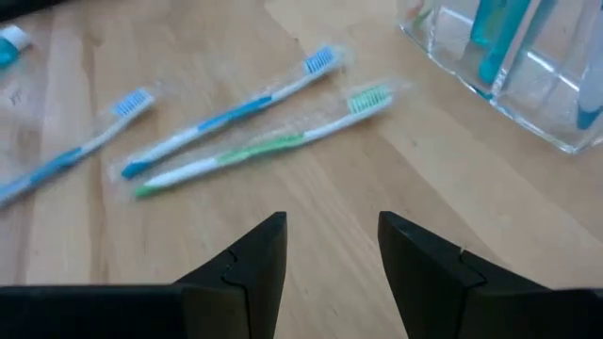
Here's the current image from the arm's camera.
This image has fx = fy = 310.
Suppose this photo were printed on window glass so it reads correctly from indoors. Seen from indoors, is the blue-bristled toothbrush near (325, 60) to the left or right of the white toothbrush near (135, 104)? Answer: right
Suppose a detector swapped the horizontal pixel positions of the blue bottle near (15, 40) and the white toothbrush near (135, 104), with x growing rightward. Would the x-value it gives the white toothbrush near (135, 104) be too large or too small? Answer: too small
So that the arms' paths don't cross, which object should the right-hand arm in the image handle, the blue-bristled toothbrush near (325, 60) or the blue bottle near (15, 40)? Answer: the blue-bristled toothbrush
Turn the image a quarter turn counterclockwise. Which of the blue bottle near (15, 40) or the white toothbrush near (135, 104) would then be further left? Answer: the blue bottle
